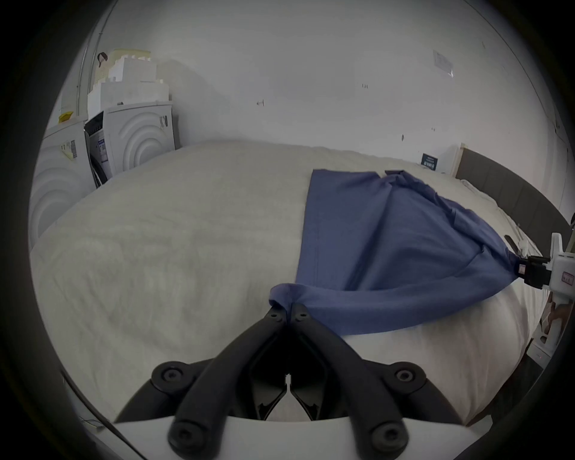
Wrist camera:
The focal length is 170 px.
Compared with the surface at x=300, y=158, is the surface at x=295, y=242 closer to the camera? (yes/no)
Yes.

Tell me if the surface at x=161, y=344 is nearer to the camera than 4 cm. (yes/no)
No.

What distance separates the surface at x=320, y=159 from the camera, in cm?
59.5 cm.

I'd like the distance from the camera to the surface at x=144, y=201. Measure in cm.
27.1 cm.

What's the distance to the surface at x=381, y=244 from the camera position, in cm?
21.0 cm.

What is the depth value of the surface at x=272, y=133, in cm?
98.7 cm.

